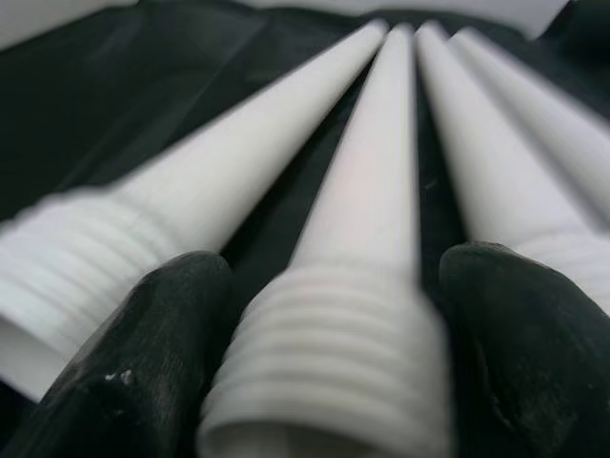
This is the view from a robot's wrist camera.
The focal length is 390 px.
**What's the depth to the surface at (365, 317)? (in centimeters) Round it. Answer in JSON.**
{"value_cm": 7}

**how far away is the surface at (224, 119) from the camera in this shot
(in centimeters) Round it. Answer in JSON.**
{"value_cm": 15}

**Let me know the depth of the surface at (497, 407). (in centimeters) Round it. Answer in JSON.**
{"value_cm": 7}

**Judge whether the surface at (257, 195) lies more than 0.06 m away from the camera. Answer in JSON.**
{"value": true}

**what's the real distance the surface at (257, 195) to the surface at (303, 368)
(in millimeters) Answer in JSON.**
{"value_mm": 81}

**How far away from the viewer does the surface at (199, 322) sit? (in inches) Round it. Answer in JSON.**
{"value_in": 3}

